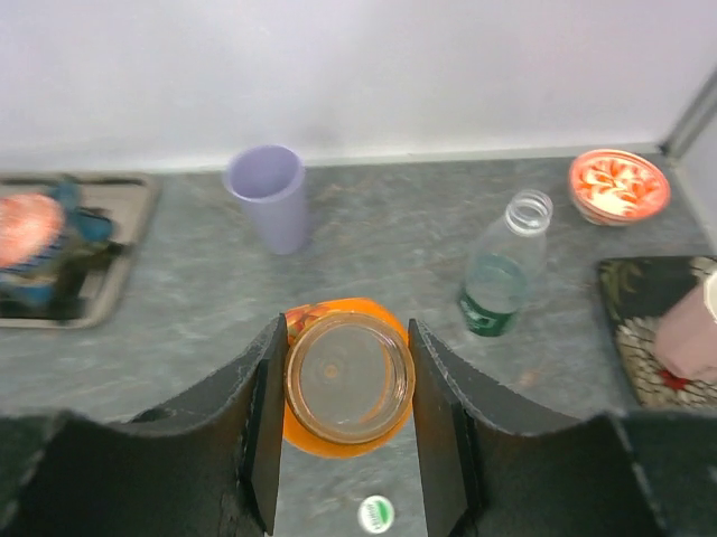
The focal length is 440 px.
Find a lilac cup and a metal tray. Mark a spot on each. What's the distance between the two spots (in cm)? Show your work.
Lilac cup: at (267, 173), depth ≈ 53.4 cm
Metal tray: at (126, 196), depth ≈ 65.4 cm
Difference across the image ≈ 23.8 cm
Depth difference = 65.4 − 53.4 = 12.0 cm
Distance = √(difference across the image² + depth difference²) = √(23.8² + 12.0²) = 26.7 cm
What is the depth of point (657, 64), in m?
0.567
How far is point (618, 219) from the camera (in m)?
0.525
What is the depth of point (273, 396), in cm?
11.2
